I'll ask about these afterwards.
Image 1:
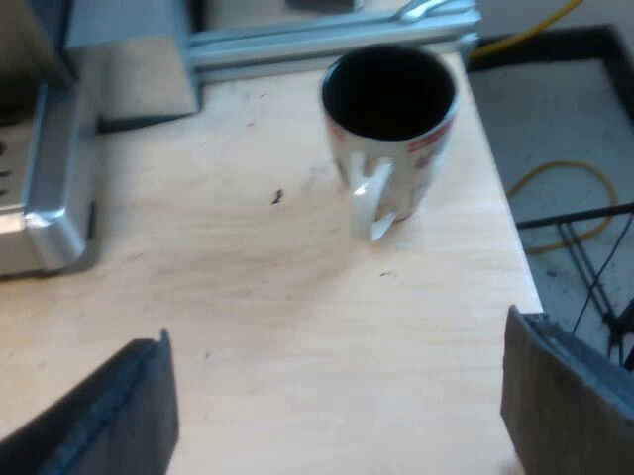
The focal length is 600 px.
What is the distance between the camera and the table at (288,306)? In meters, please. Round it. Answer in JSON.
{"value_m": 0.41}

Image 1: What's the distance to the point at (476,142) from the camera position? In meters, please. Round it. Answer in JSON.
{"value_m": 0.47}

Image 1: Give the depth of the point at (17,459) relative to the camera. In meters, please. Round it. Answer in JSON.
{"value_m": 0.07}

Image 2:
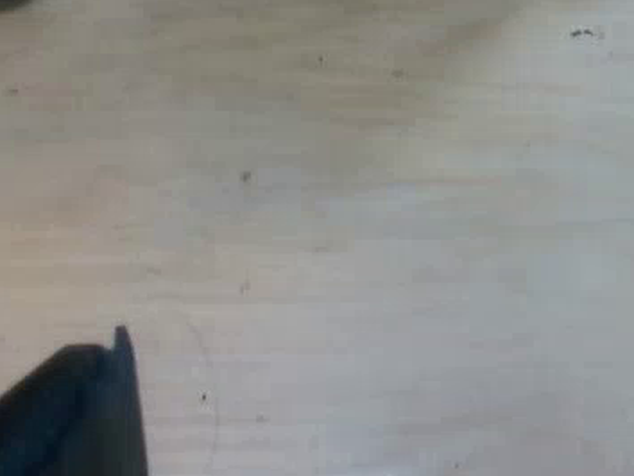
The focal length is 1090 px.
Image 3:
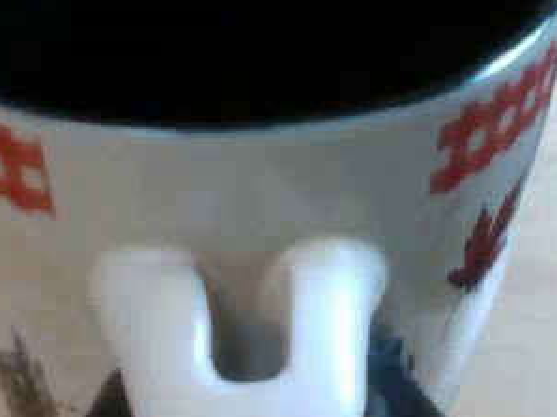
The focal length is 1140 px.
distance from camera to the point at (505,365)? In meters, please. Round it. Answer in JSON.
{"value_m": 0.25}

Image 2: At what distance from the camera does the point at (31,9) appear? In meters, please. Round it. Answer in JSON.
{"value_m": 0.43}

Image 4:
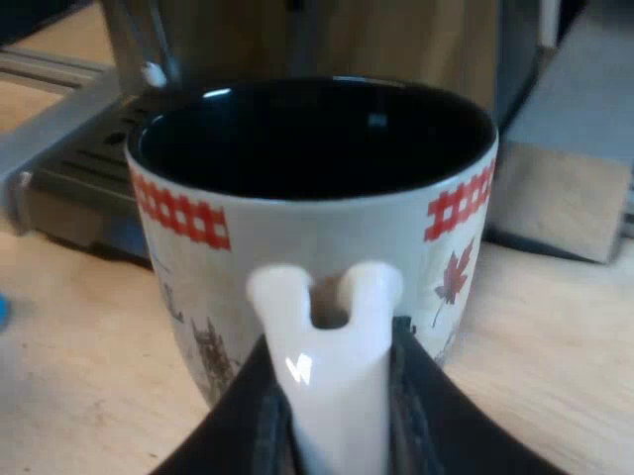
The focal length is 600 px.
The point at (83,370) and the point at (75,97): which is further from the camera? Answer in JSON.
{"value": "point at (75,97)"}

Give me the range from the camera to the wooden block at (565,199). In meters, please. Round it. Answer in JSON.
{"value_m": 0.37}

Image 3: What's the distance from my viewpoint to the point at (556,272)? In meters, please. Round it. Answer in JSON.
{"value_m": 0.27}

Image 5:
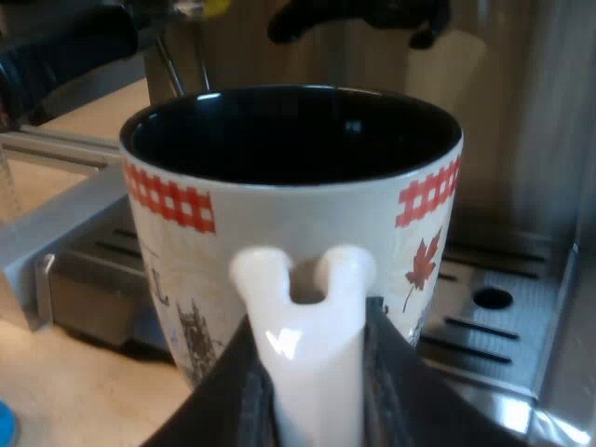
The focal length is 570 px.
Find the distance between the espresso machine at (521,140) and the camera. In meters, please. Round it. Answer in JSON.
{"value_m": 0.31}

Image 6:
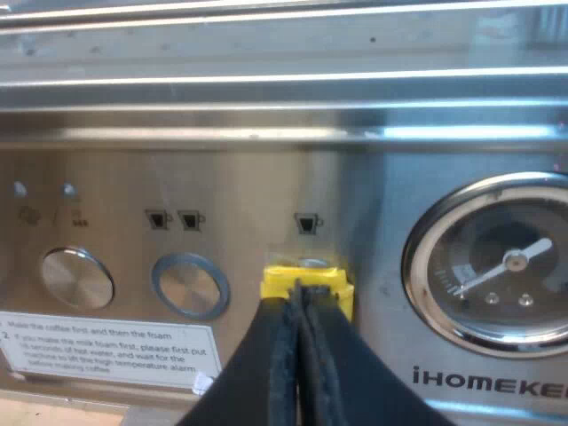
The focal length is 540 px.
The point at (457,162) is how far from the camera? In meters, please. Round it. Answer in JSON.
{"value_m": 0.17}

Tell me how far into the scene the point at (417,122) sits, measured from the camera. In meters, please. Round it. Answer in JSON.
{"value_m": 0.17}

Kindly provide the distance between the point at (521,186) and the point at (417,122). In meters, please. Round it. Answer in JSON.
{"value_m": 0.04}

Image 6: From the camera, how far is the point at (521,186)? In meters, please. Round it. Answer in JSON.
{"value_m": 0.17}

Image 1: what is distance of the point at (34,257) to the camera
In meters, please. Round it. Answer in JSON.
{"value_m": 0.39}

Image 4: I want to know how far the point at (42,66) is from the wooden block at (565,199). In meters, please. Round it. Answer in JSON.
{"value_m": 0.62}

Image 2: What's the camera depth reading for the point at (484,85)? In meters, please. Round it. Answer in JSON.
{"value_m": 0.38}

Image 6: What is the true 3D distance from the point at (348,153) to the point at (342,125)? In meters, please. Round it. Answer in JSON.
{"value_m": 0.01}

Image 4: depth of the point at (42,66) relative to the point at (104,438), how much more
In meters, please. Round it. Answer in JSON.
{"value_m": 0.38}

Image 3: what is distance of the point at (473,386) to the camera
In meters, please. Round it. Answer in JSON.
{"value_m": 0.25}

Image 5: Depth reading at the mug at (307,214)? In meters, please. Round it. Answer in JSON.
{"value_m": 0.11}

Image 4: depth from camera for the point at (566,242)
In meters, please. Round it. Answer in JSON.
{"value_m": 0.39}

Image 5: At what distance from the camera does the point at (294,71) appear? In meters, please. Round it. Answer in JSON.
{"value_m": 0.35}

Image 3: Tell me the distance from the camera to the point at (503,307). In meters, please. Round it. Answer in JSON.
{"value_m": 0.26}

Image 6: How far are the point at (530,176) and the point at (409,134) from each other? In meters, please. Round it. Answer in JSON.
{"value_m": 0.04}

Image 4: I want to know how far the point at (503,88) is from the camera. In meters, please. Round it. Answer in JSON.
{"value_m": 0.37}

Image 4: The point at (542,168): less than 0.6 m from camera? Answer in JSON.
{"value": true}

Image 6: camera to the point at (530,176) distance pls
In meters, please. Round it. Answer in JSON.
{"value_m": 0.17}

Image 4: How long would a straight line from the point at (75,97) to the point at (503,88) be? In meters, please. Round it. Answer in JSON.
{"value_m": 0.37}

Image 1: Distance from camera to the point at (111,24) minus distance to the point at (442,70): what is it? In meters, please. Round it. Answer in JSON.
{"value_m": 0.08}

